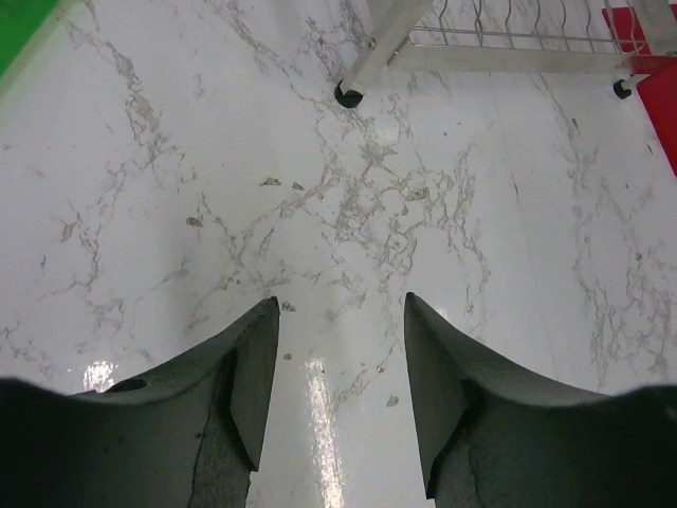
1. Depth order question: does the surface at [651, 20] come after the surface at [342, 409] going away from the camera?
yes
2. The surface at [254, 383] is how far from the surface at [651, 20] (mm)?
585
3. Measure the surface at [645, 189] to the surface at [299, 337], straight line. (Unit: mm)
450
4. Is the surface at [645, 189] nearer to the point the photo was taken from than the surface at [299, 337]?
no
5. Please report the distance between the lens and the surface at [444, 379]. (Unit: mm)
88
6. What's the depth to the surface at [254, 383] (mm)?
108
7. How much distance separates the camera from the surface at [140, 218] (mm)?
263
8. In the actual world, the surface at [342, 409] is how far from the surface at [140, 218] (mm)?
185
